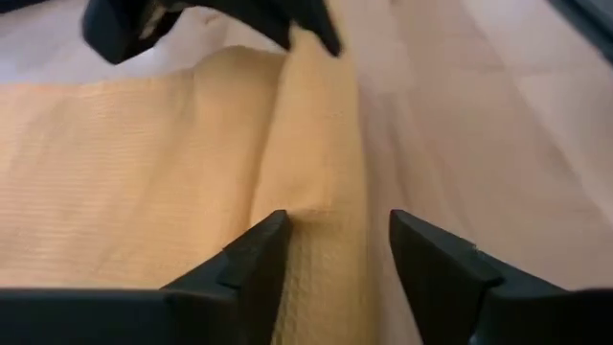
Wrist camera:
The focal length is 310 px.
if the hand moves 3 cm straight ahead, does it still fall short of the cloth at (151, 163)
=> yes
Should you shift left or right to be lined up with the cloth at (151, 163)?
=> left
